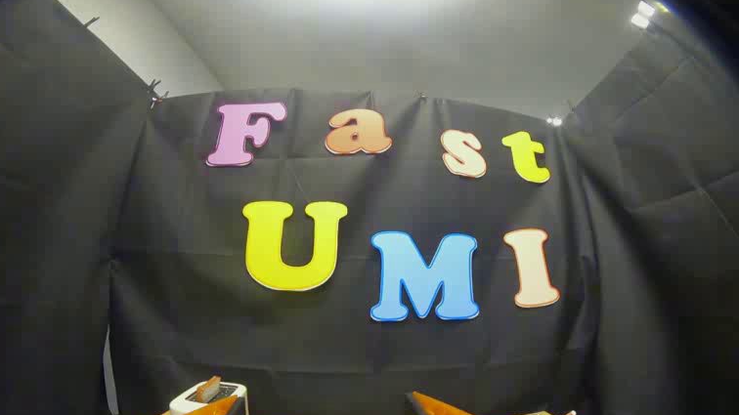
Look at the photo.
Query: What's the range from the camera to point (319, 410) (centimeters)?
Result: That's 70 centimeters.
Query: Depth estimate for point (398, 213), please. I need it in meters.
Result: Roughly 0.94 meters from the viewpoint.
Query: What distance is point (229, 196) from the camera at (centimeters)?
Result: Roughly 89 centimeters.
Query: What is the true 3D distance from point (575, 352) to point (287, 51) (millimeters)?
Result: About 2126 millimeters, straight-line.
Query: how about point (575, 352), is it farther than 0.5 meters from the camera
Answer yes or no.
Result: yes
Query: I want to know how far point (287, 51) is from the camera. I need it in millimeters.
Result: The camera is 1634 millimeters from point (287, 51).
